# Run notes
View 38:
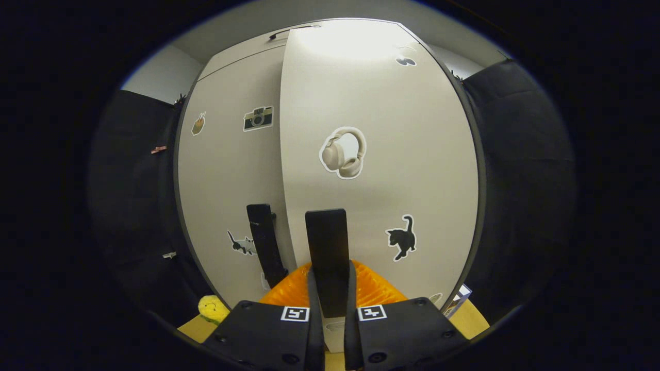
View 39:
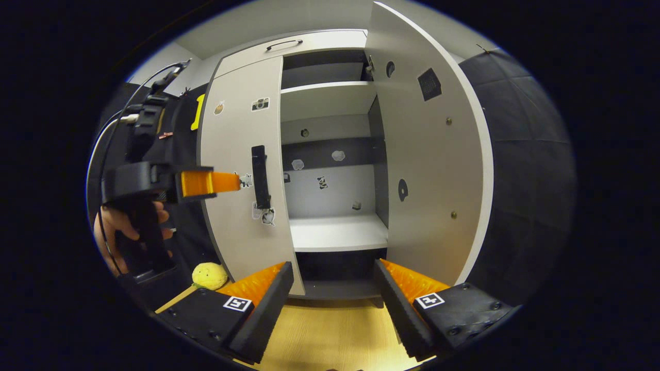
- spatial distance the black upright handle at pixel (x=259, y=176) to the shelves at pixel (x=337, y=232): 286 mm
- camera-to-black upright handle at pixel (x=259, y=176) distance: 305 mm
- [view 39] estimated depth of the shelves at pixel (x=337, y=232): 469 mm
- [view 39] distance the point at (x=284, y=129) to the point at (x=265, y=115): 310 mm
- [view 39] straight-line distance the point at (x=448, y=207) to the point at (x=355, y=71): 639 mm
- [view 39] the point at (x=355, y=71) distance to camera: 478 mm
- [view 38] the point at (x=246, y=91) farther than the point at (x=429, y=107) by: 76 mm
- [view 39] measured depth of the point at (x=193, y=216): 736 mm
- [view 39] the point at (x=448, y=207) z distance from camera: 132 mm
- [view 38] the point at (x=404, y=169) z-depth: 132 mm
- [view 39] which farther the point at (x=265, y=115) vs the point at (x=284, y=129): the point at (x=284, y=129)
